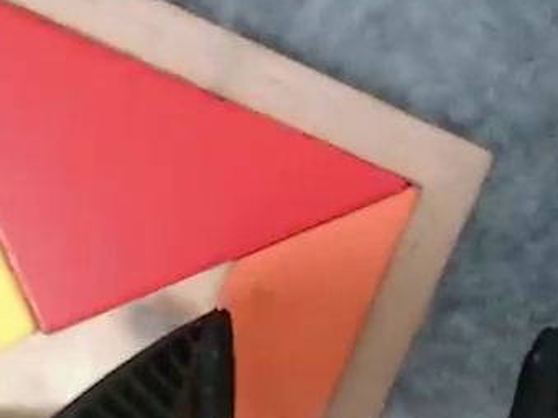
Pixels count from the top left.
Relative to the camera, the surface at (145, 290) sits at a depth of 13.1 cm.
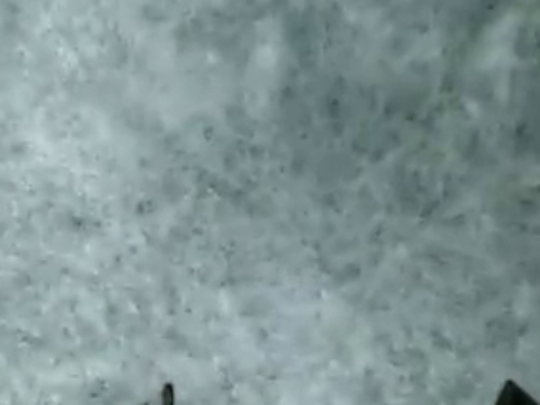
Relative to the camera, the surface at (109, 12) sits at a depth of 14.5 cm.
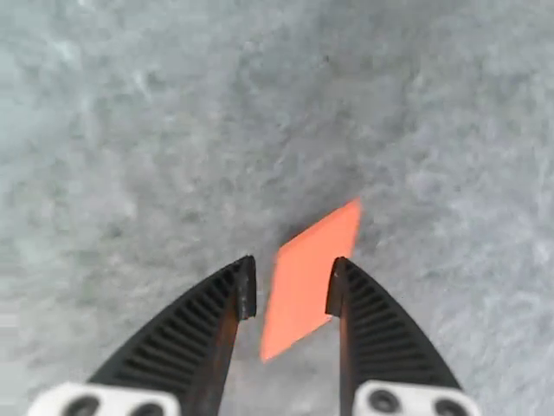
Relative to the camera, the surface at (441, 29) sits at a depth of 13.7 cm.
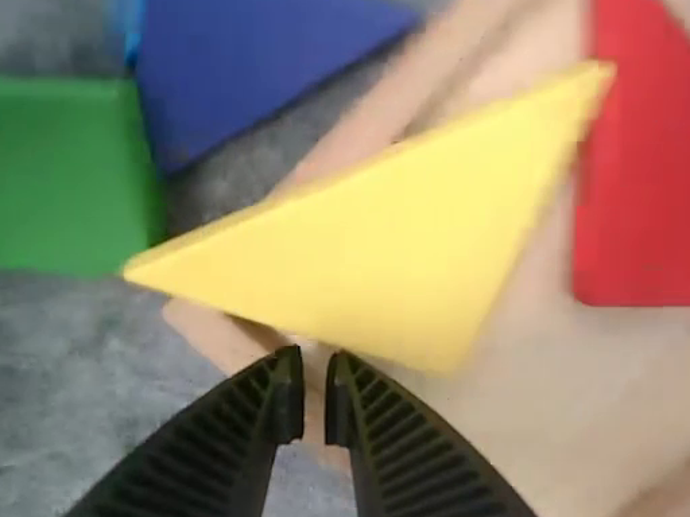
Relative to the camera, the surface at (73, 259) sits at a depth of 11.7 cm.
